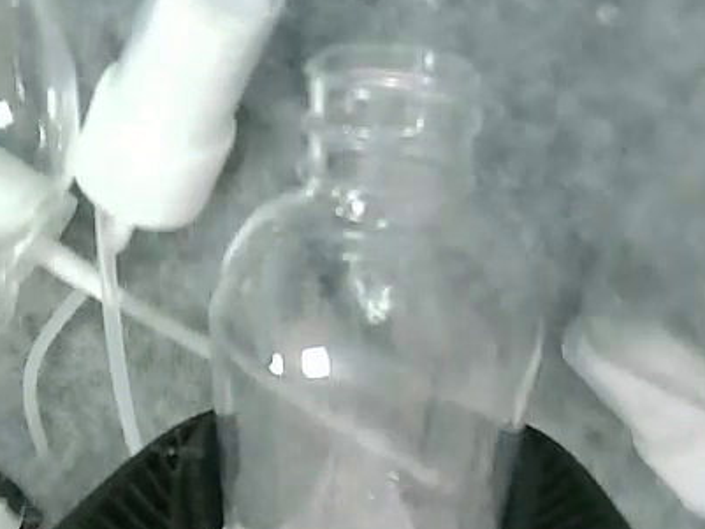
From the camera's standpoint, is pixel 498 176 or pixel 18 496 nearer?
pixel 498 176

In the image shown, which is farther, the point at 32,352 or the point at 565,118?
the point at 32,352

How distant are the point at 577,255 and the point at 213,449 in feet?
0.251

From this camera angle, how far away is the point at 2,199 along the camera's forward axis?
0.505 feet

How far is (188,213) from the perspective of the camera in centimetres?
15.0

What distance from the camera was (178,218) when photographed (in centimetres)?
14.9

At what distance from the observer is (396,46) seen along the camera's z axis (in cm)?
13.7

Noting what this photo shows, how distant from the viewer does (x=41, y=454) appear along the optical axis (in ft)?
0.675

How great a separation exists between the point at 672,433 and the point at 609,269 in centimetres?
3.4

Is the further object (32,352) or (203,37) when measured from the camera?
(32,352)

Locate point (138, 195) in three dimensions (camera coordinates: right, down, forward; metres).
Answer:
(-0.039, -0.012, 0.144)

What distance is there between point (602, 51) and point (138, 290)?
0.104m

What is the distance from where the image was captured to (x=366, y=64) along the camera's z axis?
139mm

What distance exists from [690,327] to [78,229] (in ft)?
0.414

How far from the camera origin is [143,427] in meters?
0.194

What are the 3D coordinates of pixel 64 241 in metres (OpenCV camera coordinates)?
(-0.062, -0.005, 0.171)

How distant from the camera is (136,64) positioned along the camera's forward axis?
133 mm
